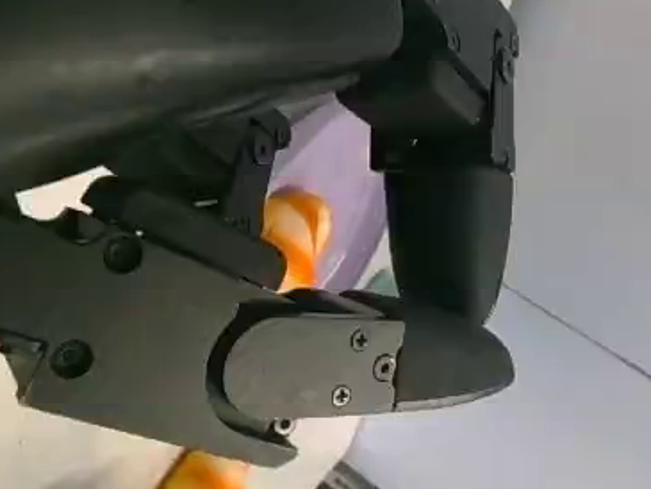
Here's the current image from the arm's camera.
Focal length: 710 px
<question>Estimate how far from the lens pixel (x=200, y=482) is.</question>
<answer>458 millimetres</answer>
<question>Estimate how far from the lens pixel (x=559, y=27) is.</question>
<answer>555 millimetres</answer>
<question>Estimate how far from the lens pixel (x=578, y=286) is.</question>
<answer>627 millimetres</answer>
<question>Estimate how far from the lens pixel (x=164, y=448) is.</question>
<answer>445 millimetres</answer>
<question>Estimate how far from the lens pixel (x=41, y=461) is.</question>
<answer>334 millimetres</answer>
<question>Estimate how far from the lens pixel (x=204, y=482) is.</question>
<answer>458 millimetres</answer>
